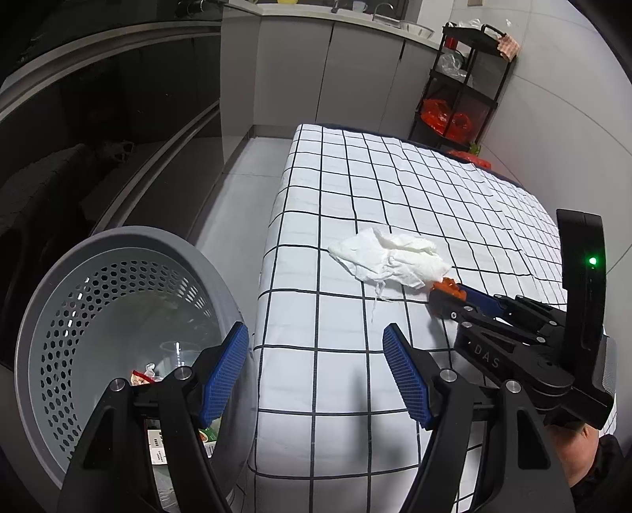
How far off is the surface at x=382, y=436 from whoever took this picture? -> Maybe 5.2 inches.
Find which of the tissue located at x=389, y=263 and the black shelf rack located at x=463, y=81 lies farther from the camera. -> The black shelf rack lies farther out.
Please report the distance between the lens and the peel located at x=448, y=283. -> Roughly 7.8 inches from the viewpoint.
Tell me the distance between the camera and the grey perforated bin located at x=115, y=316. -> It's roughly 8.8 inches from the lens.
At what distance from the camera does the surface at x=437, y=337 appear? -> Its depth is about 7.3 inches.
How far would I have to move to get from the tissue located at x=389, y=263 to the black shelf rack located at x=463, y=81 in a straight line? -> It's about 39.1 inches.
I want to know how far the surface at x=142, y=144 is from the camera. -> Roughly 13.2 inches.
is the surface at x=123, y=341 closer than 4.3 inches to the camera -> no
